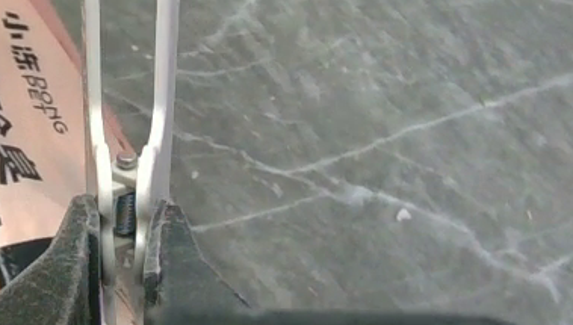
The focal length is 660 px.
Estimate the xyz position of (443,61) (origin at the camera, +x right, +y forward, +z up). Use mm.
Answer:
(109, 493, 73)

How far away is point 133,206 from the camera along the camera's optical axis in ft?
0.44

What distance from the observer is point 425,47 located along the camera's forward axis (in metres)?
0.49

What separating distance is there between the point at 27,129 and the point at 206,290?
0.635 ft

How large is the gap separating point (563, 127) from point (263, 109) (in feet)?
0.72

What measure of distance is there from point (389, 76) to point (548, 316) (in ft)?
0.62

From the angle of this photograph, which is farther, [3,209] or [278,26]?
[278,26]

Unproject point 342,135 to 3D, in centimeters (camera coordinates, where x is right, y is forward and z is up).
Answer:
(3.5, 45.7, 1.9)

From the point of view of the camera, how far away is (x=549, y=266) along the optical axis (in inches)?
18.96

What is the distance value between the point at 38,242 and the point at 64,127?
0.246 ft

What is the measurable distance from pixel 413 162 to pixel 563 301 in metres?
0.13

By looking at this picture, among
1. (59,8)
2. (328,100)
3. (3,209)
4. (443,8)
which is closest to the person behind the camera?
(3,209)

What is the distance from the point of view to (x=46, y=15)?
317 mm

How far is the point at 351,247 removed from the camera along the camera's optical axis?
1.447 feet

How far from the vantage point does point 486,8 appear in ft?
1.69

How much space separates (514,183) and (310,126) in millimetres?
149

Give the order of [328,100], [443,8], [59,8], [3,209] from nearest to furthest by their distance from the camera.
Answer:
[3,209] < [59,8] < [328,100] < [443,8]

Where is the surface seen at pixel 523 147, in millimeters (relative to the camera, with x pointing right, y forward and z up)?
(163, 497, 11)

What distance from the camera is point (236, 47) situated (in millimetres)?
447

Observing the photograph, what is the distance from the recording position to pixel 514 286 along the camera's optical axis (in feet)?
1.54

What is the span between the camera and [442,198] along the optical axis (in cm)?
46.9
